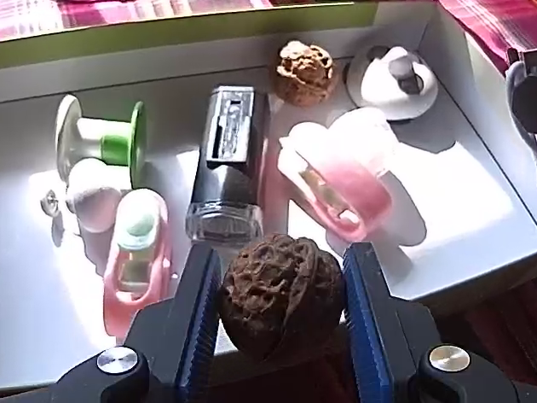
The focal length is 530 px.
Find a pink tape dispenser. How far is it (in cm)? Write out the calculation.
Location: (140, 254)
Endpoints: (106, 265), (170, 265)
Apparent size = 170 - 106 = 64 px
Actual size ≈ 2.0 cm
Distance from the camera = focal length · actual size / apparent size = 530 · 2.0 / 64 = 16.6 cm
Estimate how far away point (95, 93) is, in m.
0.229
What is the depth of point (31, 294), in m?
0.162
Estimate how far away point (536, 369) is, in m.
0.169
